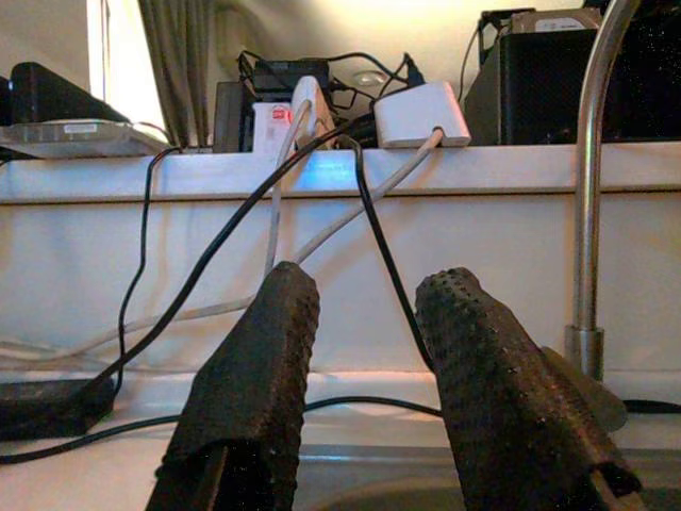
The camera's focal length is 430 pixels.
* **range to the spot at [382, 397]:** 0.370 m
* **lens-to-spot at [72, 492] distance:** 0.274 m
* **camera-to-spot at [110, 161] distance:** 0.373 m
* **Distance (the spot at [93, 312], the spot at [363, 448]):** 0.273 m
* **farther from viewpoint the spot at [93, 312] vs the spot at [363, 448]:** the spot at [93, 312]
